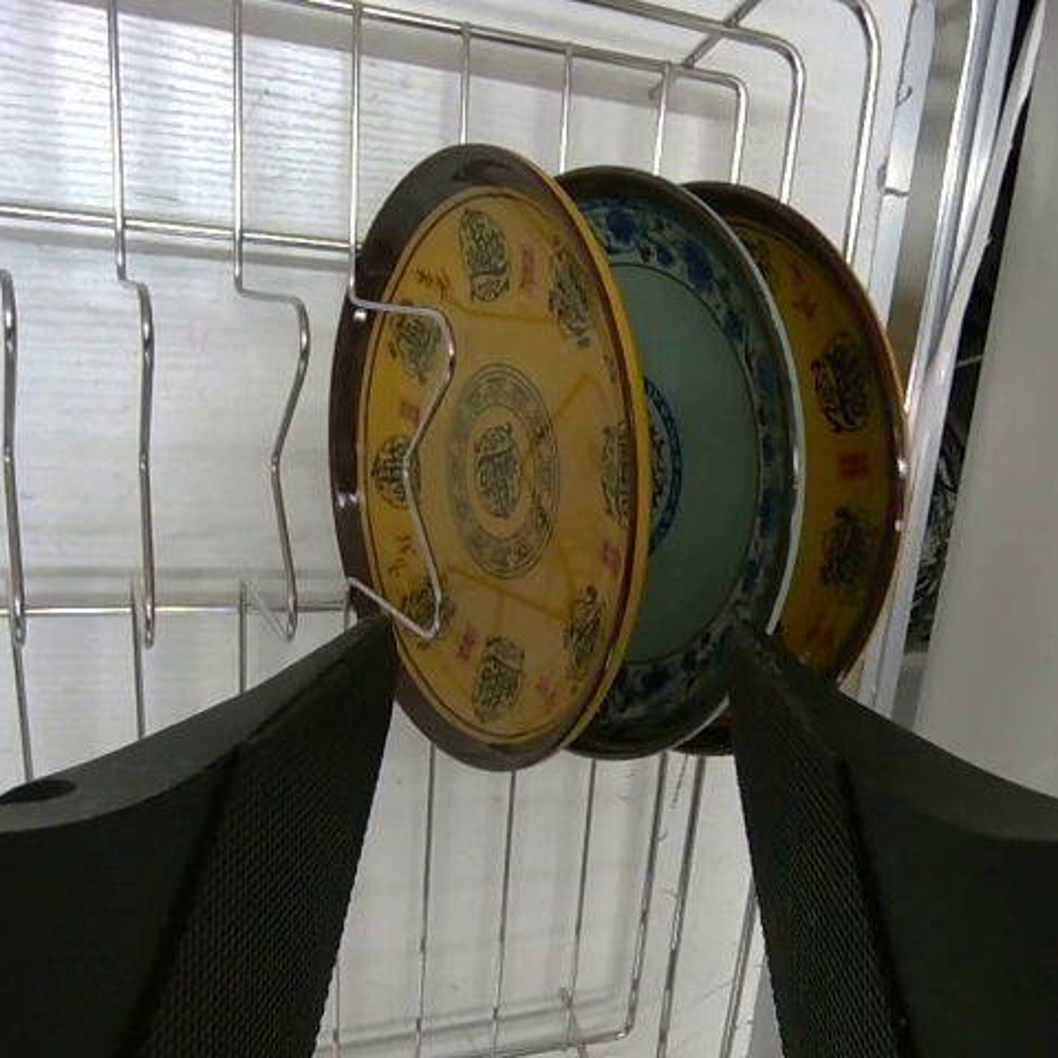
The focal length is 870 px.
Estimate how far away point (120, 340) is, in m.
0.26
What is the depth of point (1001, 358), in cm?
39.5
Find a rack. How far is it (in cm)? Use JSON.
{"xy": [646, 803], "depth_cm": 36.0}
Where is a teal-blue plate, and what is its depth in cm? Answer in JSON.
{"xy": [710, 336], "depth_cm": 20.1}
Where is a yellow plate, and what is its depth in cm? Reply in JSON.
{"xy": [847, 375], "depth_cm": 19.8}
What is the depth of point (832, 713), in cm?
10.0
